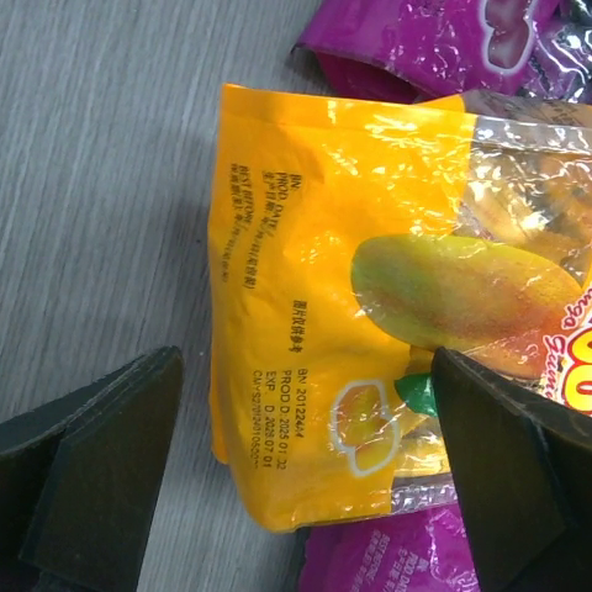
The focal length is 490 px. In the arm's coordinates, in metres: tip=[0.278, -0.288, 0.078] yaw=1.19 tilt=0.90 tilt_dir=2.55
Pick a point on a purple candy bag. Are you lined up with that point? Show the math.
Purple candy bag: at (416, 551)
Going straight down, the gripper lands at: (305, 357)
Gap right in the picture ≈ 0.041 m
Gap up in the picture ≈ -0.069 m
Picture right, in the arm's axes = (cos(yaw), sin(yaw)) = (cos(1.19), sin(1.19)) = (0.372, 0.928)
Picture up, in the arm's axes = (-sin(yaw), cos(yaw)) = (-0.928, 0.372)
Move = gap right × picture right + gap up × picture up = 0.041 × (0.372, 0.928) + (-0.069) × (-0.928, 0.372) = (0.079, 0.012) m
Target = tip + move = (0.278, -0.288) + (0.079, 0.012) = (0.357, -0.276) m
Length of the move = √(0.079² + 0.012²) = 0.080 m
Lined up (within 0.02 m)? 0.080 ≥ 0.02, so no
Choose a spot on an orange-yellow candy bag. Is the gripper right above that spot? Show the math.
Orange-yellow candy bag: at (382, 233)
Going straight down, the gripper lands at: (305, 357)
Gap right in the picture ≈ 0.010 m
Gap up in the picture ≈ 0.034 m
Picture right, in the arm's axes = (cos(yaw), sin(yaw)) = (cos(1.19), sin(1.19)) = (0.372, 0.928)
Picture up, in the arm's axes = (-sin(yaw), cos(yaw)) = (-0.928, 0.372)
Move = gap right × picture right + gap up × picture up = 0.010 × (0.372, 0.928) + 0.034 × (-0.928, 0.372) = (-0.028, 0.022) m
Target = tip + move = (0.278, -0.288) + (-0.028, 0.022) = (0.250, -0.266) m
Length of the move = √((-0.028)² + 0.022²) = 0.036 m
Lined up (within 0.02 m)? 0.036 ≥ 0.02, so no
